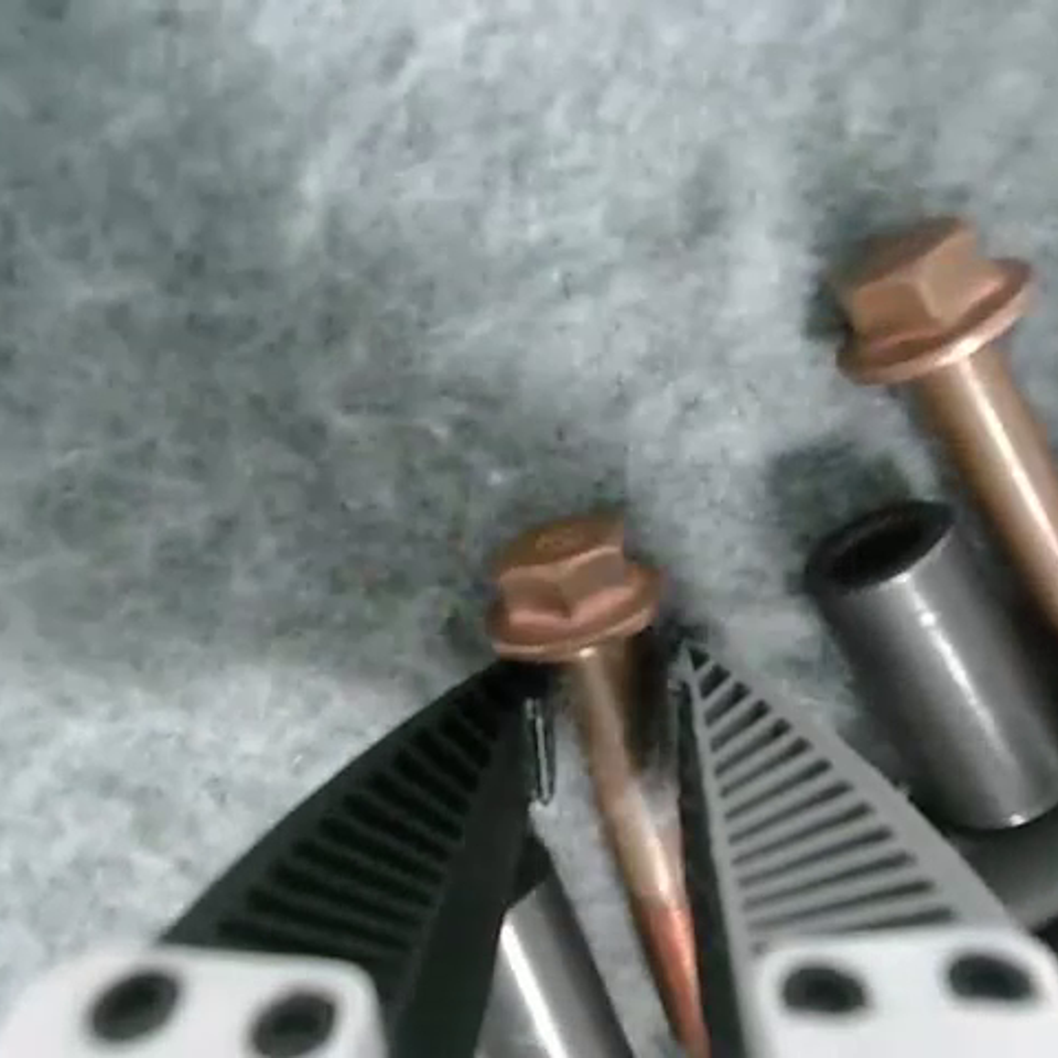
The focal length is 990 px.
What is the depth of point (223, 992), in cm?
7.4
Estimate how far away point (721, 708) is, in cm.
11.2
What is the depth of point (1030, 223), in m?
0.110
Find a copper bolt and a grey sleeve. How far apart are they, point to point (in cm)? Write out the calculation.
Copper bolt: pixel (571, 589), depth ≈ 11.1 cm
Grey sleeve: pixel (937, 684), depth ≈ 11.2 cm
Difference across the image ≈ 4.3 cm
Depth difference = 11.2 - 11.1 = 0.1 cm
Straight-line distance = sqrt(difference across the image^2 + depth difference^2) = sqrt(4.3^2 + 0.1^2) = 4.3 cm
